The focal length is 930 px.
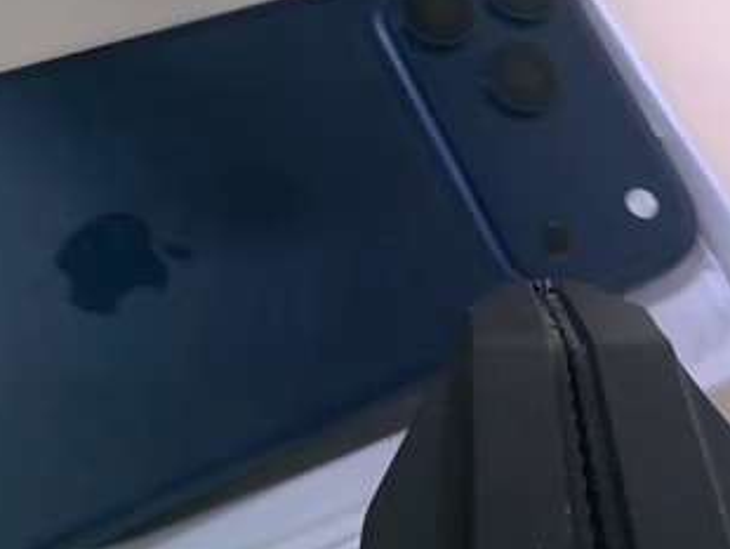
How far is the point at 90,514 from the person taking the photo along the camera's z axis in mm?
149

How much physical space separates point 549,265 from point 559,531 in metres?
0.121

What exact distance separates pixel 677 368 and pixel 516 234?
108mm

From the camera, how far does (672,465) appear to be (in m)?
0.064

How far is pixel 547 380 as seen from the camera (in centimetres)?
7.1

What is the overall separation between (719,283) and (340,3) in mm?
100

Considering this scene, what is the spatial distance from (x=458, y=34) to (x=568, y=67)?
2.5cm

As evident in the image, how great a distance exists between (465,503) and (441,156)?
5.02 inches

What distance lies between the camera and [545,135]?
0.618 feet

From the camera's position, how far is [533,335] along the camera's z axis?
7.6 cm

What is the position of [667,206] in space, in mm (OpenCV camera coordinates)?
(62, -14, 186)

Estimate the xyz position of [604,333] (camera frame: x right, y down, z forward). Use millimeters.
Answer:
(20, 5, 76)

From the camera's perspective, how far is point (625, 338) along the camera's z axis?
75mm

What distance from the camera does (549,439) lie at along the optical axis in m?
0.066

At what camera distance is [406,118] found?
0.187 metres

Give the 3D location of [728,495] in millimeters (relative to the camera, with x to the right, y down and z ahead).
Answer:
(26, 16, 64)

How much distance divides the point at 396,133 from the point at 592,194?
41 mm

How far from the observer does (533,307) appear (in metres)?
0.081
